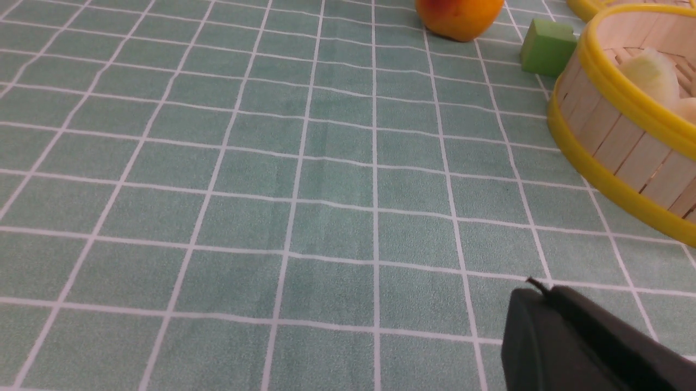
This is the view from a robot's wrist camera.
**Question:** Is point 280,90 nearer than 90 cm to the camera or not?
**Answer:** yep

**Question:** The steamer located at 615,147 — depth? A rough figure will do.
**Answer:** 32 cm

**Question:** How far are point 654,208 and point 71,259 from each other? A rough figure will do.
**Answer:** 34 cm

